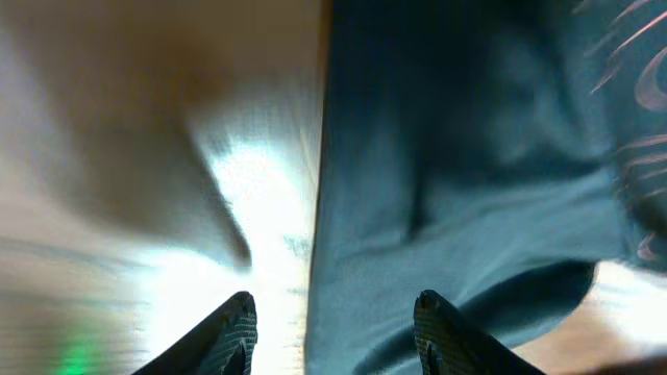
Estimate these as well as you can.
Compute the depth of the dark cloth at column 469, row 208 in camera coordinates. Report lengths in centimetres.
That's 11.6 centimetres.
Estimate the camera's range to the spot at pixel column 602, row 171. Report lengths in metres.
The spot at pixel column 602, row 171 sits about 0.128 metres away.
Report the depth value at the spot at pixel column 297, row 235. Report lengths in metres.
Estimated at 0.099 metres.
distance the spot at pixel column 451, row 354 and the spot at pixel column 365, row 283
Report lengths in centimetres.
About 5.9 centimetres apart.
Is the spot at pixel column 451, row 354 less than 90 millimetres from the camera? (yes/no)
yes
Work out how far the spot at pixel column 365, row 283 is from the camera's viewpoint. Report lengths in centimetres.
It's about 12.4 centimetres away.
